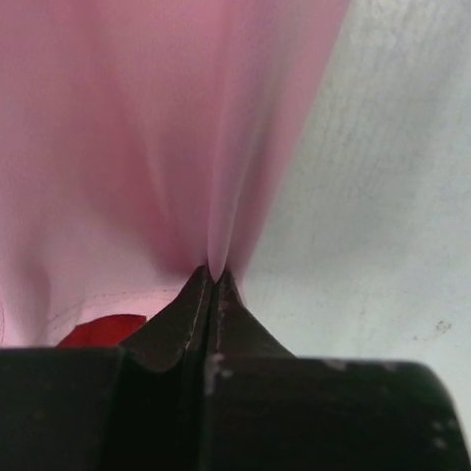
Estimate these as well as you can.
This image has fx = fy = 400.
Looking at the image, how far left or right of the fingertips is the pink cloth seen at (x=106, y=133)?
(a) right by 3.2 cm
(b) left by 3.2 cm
b
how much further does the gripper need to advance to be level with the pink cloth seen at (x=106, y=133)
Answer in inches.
0.6 in.
